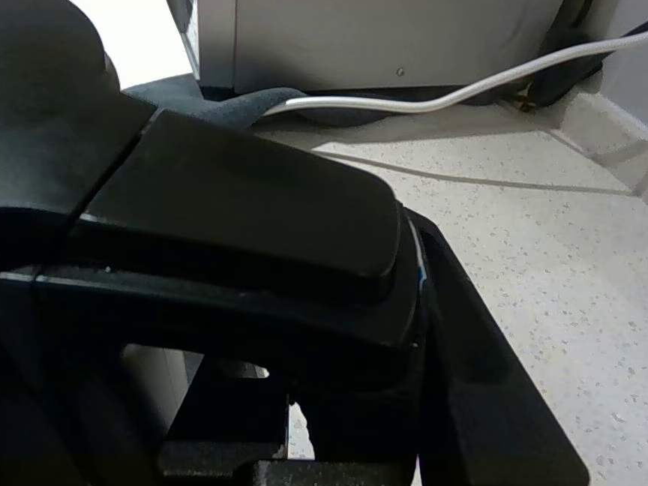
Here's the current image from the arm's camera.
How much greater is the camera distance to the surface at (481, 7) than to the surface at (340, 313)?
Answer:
approximately 14.3 inches
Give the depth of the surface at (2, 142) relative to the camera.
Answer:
approximately 2.7 inches
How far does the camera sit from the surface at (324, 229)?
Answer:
approximately 2.9 inches
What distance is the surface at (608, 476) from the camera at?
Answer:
approximately 9.4 inches
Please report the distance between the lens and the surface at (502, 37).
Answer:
approximately 18.4 inches
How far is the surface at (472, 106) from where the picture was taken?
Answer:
approximately 20.1 inches
